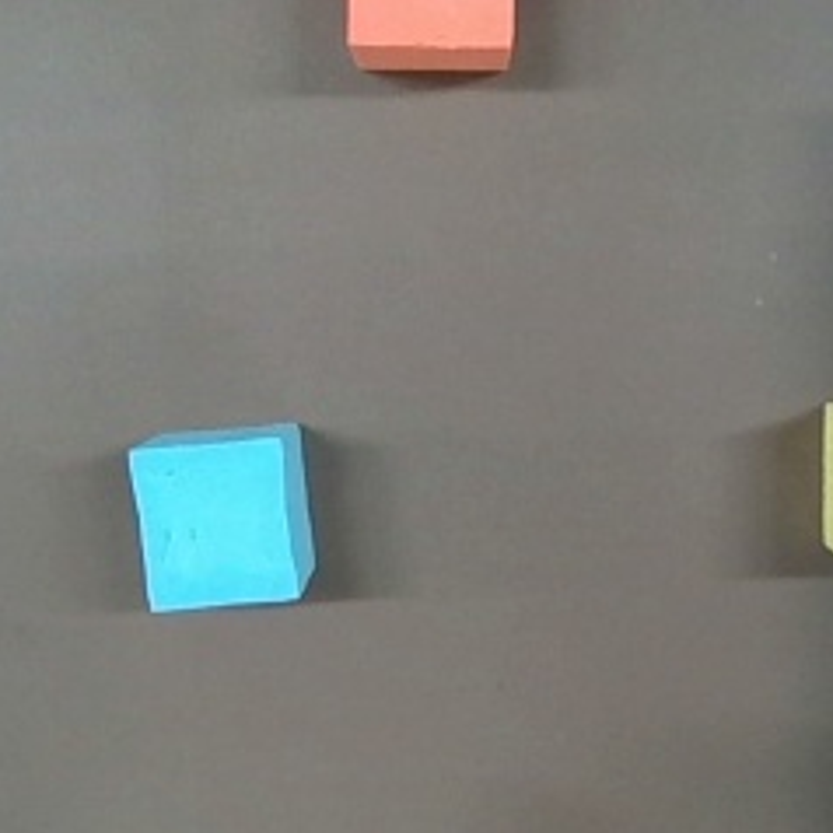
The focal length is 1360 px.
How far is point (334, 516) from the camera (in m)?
0.57
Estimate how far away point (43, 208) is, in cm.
54.9
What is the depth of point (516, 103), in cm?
54.0
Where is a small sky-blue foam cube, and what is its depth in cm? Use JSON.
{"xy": [225, 537], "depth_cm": 51.1}
